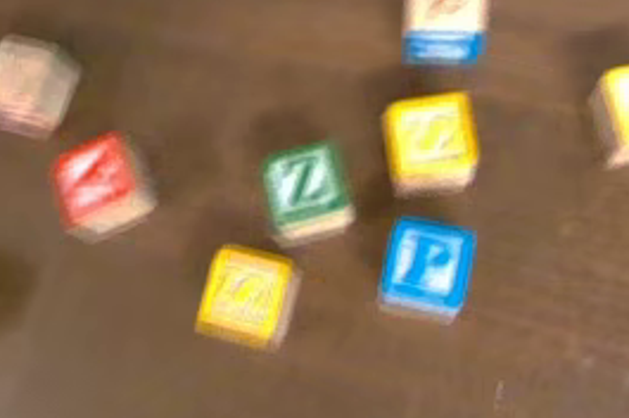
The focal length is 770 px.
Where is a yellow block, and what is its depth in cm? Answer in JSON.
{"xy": [252, 274], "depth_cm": 31.5}
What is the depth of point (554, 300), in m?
0.32
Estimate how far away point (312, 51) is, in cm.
37.3
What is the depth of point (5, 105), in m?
0.36
